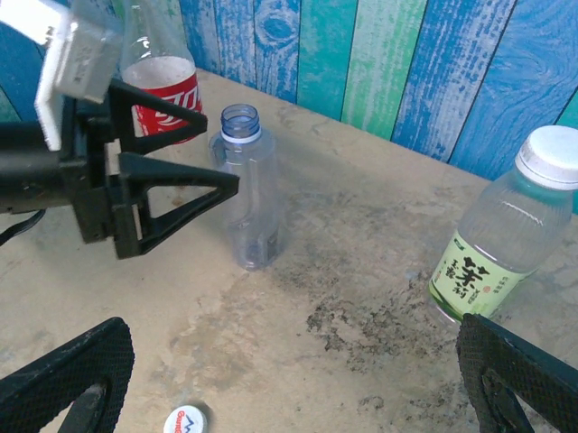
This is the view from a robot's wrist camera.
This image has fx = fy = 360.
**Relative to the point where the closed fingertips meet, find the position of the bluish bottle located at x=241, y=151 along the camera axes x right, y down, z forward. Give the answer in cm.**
(-3.8, -8.2, 18.0)

